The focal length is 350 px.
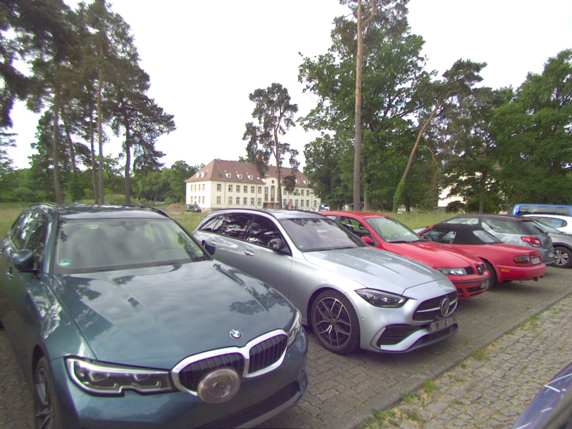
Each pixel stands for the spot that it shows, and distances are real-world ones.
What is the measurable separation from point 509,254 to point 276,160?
5252 cm

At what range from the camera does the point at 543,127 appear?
207 feet

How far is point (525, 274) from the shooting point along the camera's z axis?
683cm

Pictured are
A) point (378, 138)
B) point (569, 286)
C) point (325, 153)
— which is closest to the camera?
point (569, 286)

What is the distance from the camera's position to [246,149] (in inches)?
2252

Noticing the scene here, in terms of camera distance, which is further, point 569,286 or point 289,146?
point 289,146

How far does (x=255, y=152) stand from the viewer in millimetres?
59556

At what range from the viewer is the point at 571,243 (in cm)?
1058

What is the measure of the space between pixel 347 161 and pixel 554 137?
3324 centimetres

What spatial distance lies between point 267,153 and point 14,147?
35304 mm

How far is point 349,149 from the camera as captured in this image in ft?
166

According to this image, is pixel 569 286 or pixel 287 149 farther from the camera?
pixel 287 149

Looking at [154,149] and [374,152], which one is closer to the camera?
[154,149]

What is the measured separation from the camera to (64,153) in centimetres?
4775

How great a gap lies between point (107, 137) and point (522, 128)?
6653 cm

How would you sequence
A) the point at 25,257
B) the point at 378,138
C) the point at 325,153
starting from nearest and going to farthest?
the point at 25,257, the point at 378,138, the point at 325,153

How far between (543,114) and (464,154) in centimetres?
1361

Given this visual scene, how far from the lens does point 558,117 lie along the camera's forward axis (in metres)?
54.8

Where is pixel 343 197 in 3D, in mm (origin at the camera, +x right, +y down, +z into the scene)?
(11783, -3420, 73763)

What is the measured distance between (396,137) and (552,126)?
32.5 meters

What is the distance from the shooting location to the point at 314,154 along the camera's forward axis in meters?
75.0

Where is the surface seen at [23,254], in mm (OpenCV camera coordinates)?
(-2486, 365, 3259)

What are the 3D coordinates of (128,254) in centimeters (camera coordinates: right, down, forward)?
(-186, 45, 411)
